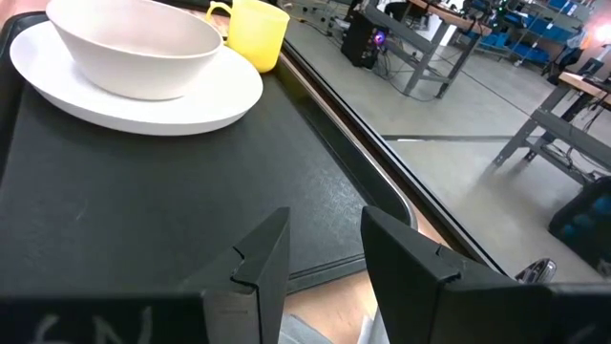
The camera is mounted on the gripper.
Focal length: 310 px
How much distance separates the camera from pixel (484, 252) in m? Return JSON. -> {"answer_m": 0.312}
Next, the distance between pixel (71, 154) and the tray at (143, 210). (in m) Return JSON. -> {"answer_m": 0.087}
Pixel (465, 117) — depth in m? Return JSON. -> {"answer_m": 3.204}
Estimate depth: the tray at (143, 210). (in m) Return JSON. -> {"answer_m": 0.243}
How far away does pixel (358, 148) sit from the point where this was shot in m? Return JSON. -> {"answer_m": 0.371}
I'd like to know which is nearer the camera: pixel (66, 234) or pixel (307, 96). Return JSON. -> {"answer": "pixel (66, 234)"}
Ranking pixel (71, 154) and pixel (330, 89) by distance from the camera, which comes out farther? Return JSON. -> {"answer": "pixel (330, 89)"}
